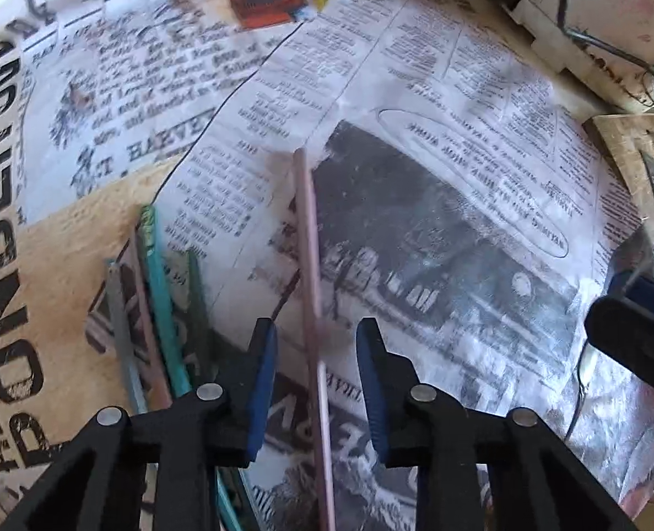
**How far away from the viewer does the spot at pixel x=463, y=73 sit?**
Approximately 18.1 cm

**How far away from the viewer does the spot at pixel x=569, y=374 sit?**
Approximately 14.8 cm

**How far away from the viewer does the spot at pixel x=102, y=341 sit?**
Approximately 11.6 cm

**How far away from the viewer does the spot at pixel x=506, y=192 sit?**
Approximately 16.2 cm

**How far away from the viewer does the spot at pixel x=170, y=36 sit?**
Approximately 15.4 cm

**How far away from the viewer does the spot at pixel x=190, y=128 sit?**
Approximately 14.3 cm

